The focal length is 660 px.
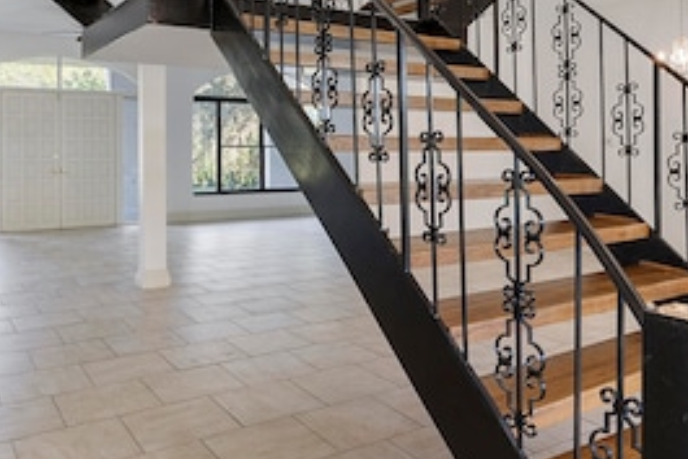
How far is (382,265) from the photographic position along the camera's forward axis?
233cm

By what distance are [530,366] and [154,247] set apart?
482 centimetres

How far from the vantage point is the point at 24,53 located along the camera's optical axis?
31.3ft

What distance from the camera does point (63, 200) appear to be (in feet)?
33.6

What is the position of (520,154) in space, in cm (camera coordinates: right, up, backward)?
(48, 22, -179)

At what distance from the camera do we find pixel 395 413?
3502mm

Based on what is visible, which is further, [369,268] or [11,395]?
[11,395]

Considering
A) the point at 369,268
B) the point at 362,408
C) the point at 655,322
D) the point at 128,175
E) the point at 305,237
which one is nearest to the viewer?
the point at 655,322

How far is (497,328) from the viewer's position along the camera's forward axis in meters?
2.19

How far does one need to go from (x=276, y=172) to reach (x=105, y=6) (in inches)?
305

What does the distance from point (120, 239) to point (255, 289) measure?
149 inches

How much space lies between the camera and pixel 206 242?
8908mm

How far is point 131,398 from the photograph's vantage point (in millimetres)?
3670

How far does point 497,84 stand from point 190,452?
2.48m

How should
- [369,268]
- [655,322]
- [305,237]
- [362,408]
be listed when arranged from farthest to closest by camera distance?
[305,237]
[362,408]
[369,268]
[655,322]

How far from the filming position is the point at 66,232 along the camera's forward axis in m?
10.0

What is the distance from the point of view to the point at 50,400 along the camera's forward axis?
364 cm

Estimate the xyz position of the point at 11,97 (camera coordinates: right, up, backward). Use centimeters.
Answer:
(-497, 206, -978)

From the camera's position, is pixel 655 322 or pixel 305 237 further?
pixel 305 237

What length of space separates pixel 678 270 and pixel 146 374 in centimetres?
288

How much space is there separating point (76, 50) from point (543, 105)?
7097 millimetres

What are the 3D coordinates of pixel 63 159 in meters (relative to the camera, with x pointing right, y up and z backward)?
(-4.31, 1.17, -10.19)

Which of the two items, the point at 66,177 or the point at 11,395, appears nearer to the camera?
the point at 11,395
